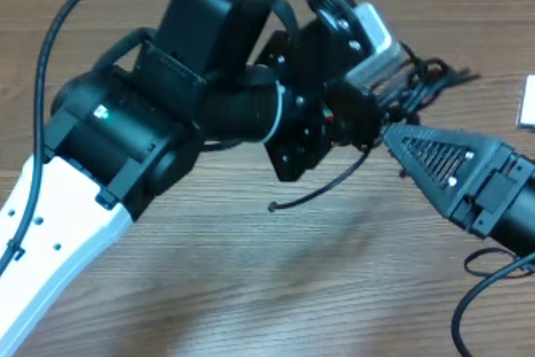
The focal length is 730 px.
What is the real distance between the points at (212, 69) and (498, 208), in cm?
22.6
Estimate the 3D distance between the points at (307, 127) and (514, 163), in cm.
14.5
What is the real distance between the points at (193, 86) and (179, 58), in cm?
1.9
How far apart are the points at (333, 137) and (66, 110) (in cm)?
18.8
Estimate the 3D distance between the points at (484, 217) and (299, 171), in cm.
13.3
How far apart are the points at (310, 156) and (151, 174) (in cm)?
14.1
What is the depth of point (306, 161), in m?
0.524
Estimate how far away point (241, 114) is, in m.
0.502
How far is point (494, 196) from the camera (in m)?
0.554
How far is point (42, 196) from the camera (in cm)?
41.8
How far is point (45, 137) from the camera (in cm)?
42.8
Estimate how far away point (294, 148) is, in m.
0.533
